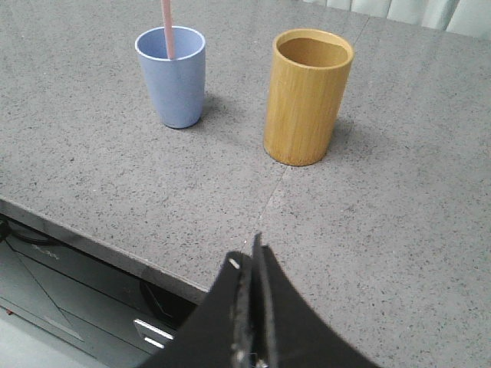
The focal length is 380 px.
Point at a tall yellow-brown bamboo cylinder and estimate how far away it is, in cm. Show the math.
Location: (312, 59)
Edge pixels: (301, 165), (315, 30)
Apparent size = √((315 - 301)² + (165 - 30)²) = 136 px
Actual size ≈ 14.8 cm
Distance from the camera = focal length × actual size / apparent size = 380 × 14.8 / 136 = 41.4 cm
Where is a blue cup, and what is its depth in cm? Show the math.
Location: (174, 80)
Edge pixels: (144, 77), (204, 77)
Apparent size = 204 - 144 = 60 px
Actual size ≈ 6.8 cm
Distance from the camera = focal length × actual size / apparent size = 380 × 6.8 / 60 = 43.1 cm
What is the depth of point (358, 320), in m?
0.323
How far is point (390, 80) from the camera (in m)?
0.582
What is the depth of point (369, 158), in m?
0.462
